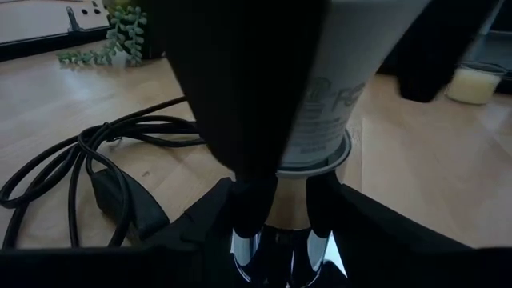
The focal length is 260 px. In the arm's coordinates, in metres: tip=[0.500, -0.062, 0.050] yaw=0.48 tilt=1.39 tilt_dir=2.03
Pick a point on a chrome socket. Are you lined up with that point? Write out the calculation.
Chrome socket: at (282, 234)
Where the gripper would land, going straight down: (266, 263)
Offset right in the image ≈ -0.001 m
Offset up in the image ≈ -0.022 m (measured in the arm's xy plane; from this camera angle, the point appears above the landing spot)
Image right, in the arm's axes = (cos(yaw), sin(yaw)) = (cos(0.48), sin(0.48)) = (0.887, 0.462)
Image up, in the arm's axes = (-sin(yaw), cos(yaw)) = (-0.462, 0.887)
Move = offset right × image right + offset up × image up = -0.001 × (0.887, 0.462) + (-0.022) × (-0.462, 0.887) = (0.009, -0.020) m
Goal = tip + move = (0.500, -0.062) + (0.009, -0.020) = (0.509, -0.082) m
Distance to move = √(0.009² + (-0.020)²) = 0.022 m
Lined up (within 0.02 m)? 0.022 ≥ 0.02, so no
